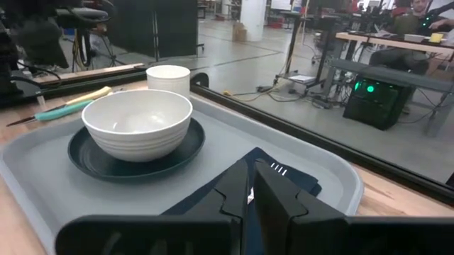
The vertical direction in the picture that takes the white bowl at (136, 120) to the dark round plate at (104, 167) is down.
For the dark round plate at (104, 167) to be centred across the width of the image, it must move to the right.
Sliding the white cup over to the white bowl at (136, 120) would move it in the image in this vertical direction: down.
